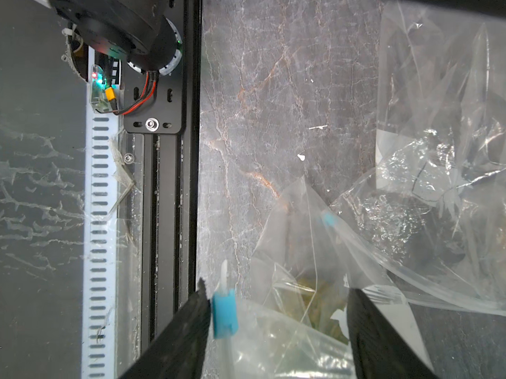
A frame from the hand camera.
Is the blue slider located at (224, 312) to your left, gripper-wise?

Yes.

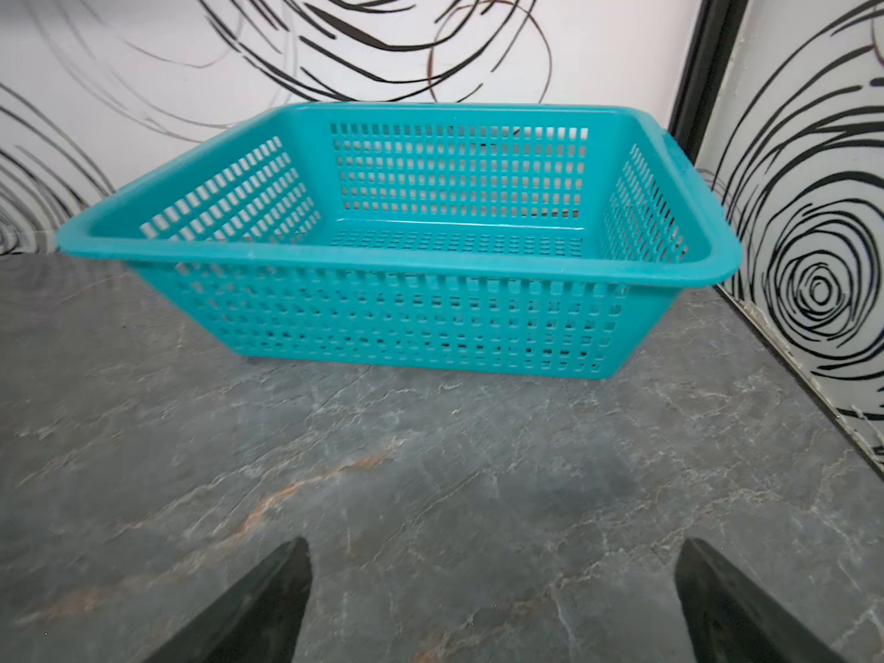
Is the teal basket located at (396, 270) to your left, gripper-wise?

Yes.

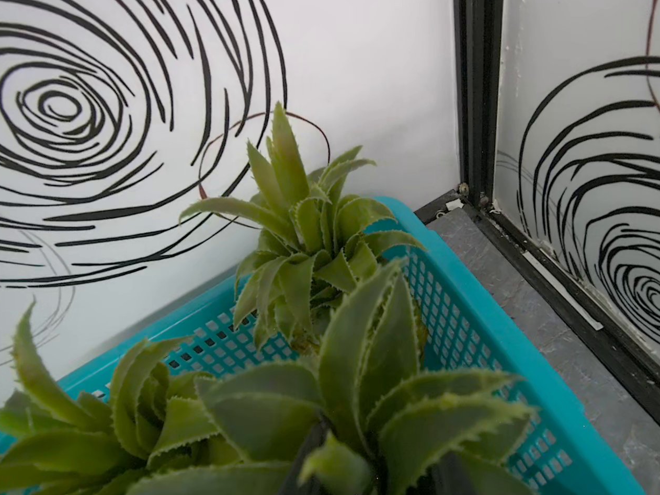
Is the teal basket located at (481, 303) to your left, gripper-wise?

No.

